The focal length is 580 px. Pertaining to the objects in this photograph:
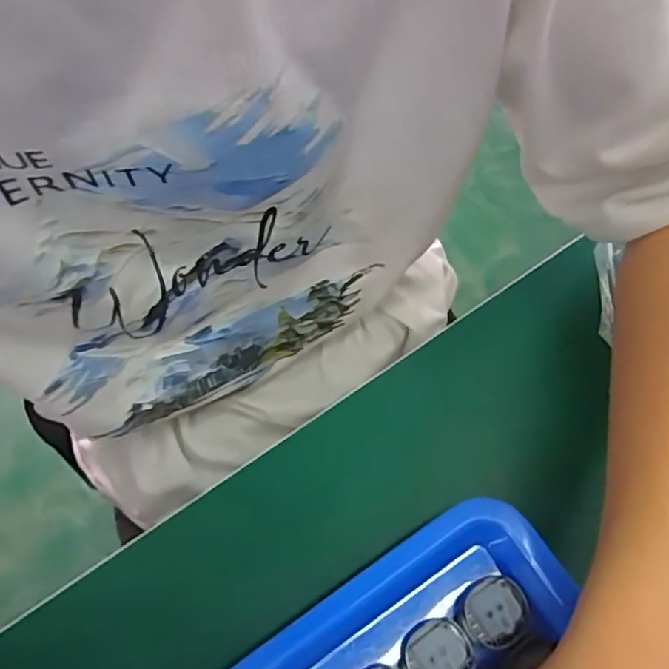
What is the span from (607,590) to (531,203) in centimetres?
109.2

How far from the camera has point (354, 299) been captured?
1.189 ft

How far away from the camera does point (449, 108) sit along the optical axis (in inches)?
9.94

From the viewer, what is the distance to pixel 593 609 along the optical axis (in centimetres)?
17.9

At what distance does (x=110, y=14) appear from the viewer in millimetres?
178

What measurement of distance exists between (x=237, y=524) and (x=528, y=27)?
0.27m

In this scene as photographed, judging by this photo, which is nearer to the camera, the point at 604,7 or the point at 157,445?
the point at 604,7

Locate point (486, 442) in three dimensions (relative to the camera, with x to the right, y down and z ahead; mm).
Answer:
(87, 61, 329)

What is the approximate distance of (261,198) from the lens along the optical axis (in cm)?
27.5

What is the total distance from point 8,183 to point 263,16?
0.12 meters

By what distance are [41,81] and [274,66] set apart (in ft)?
0.26

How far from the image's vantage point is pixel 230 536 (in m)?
0.31

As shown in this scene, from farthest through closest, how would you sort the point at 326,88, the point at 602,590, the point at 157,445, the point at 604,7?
the point at 157,445 > the point at 326,88 > the point at 604,7 > the point at 602,590

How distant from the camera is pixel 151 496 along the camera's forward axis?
16.03 inches

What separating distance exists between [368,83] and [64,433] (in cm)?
40.0

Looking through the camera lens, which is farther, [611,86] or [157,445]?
[157,445]

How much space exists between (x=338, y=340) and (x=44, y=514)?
0.81 meters

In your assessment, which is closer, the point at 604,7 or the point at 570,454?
the point at 604,7

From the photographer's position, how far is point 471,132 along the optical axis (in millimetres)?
260

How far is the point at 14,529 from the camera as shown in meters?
0.98

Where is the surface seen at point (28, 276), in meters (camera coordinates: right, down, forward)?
(-0.126, -0.024, 0.247)

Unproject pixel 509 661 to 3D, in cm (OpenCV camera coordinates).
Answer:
(7.0, 13.1, 23.1)

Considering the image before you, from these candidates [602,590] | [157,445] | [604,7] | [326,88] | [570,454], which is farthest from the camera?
[157,445]
